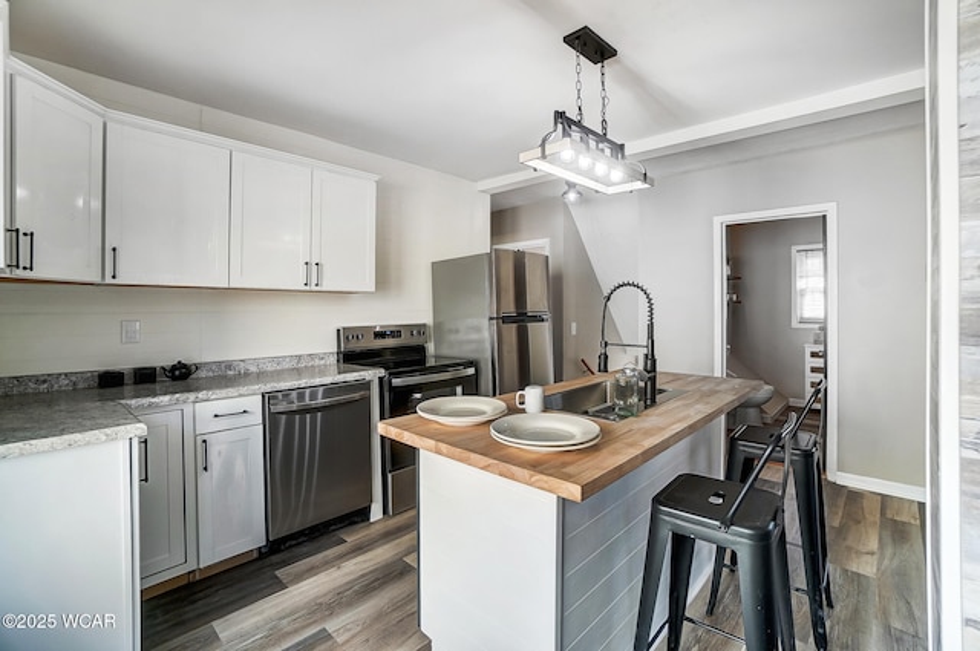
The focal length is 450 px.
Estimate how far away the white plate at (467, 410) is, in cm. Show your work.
Edges: (416, 410), (507, 410)
Physical span ~ 34.3 cm
Apparent span = 507 - 416 = 91 px
Depth = focal length * physical span / apparent span = 450 * 34.3 / 91 = 169.6 cm
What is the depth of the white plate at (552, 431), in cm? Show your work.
Edges: (489, 431), (601, 431)
Physical span ~ 35.7 cm
Apparent span = 601 - 489 = 112 px
Depth = focal length * physical span / apparent span = 450 * 35.7 / 112 = 143.4 cm
